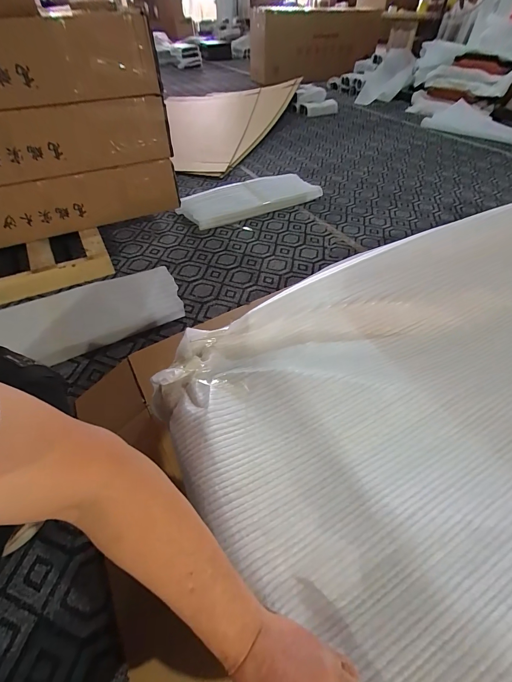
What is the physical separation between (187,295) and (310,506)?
35.45 inches

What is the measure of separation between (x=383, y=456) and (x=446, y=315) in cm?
41.8

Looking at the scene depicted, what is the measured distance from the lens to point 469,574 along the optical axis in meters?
0.371

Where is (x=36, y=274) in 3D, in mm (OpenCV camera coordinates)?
(-800, -243, 1126)

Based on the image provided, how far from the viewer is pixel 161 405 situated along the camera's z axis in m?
0.576

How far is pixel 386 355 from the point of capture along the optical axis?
65.3cm

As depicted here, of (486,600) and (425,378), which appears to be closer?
(486,600)

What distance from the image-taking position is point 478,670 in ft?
1.045

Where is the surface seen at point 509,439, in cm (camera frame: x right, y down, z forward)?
(41.1, 16.0, 50.0)

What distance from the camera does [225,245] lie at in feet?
4.685

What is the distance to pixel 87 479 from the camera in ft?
0.866

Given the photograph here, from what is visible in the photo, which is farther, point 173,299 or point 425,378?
point 173,299

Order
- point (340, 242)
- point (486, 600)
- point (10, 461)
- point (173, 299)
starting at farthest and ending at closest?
point (340, 242) → point (173, 299) → point (486, 600) → point (10, 461)

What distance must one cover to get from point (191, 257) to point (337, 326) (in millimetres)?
860

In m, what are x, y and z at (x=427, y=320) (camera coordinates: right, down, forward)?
(0.399, -0.047, 0.717)

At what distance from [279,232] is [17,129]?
103.0cm

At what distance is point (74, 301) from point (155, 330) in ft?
0.987

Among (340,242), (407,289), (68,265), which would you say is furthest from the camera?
(340,242)

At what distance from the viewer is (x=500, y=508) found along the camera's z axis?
422 mm

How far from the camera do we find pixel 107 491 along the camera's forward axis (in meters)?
0.275

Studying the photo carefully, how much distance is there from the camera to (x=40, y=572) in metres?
0.594

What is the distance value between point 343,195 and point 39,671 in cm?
202.3

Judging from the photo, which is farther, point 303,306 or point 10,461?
point 303,306
